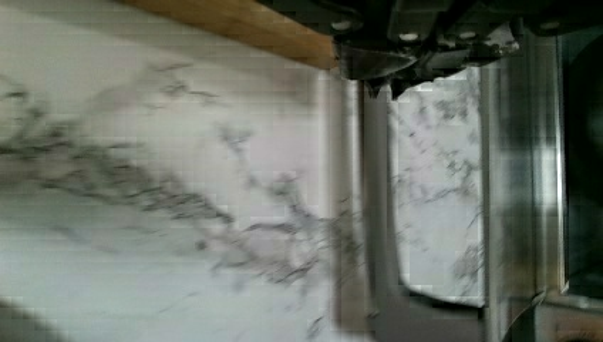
point 327,208 depth (centimetres) = 24.1
deeper object, point 552,325 vs point 10,43 = point 552,325
farthest of point 123,158 and the handle seen at 349,214 = handle seen at 349,214
point 155,245 camera depth (centimetres) = 17.7
distance point 10,43 to the handle seen at 349,214 (centimetres) = 17.5
point 516,178 distance to camera (centimetres) = 33.6
depth reading for point 563,96 (centimetres) = 34.6
